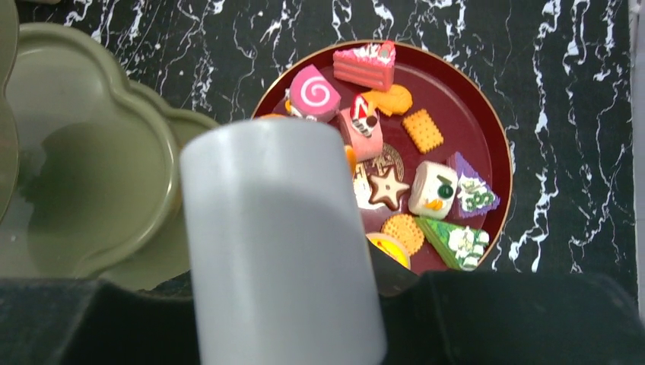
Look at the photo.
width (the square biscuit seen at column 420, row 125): 3.3 cm
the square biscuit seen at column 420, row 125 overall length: 4.7 cm
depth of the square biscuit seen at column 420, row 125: 38.6 cm
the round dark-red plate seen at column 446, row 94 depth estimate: 40.2 cm
